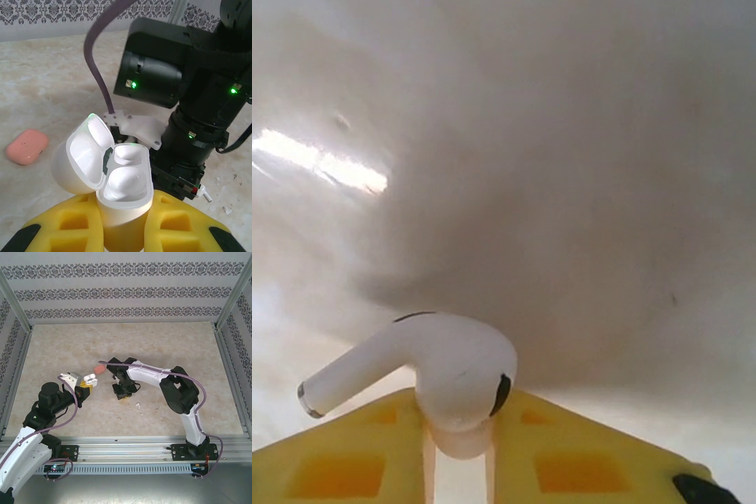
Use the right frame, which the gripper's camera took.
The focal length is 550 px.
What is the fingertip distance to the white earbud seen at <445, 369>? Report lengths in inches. 0.6 in.
